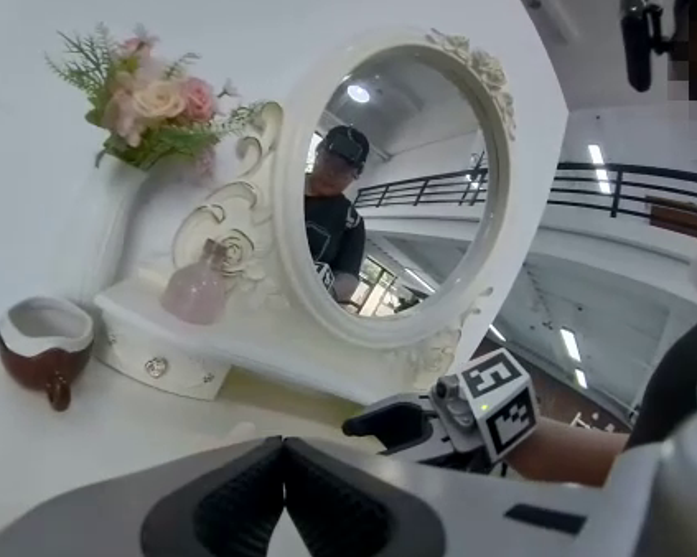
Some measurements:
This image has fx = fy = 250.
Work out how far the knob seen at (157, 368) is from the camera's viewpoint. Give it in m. 0.220 m.
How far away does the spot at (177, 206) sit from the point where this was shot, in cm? 30.2 cm.
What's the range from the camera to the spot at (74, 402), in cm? 12.7 cm.
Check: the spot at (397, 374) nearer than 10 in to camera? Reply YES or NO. NO.
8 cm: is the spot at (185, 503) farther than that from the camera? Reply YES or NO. NO.
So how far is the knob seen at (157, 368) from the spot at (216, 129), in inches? 11.1 in.
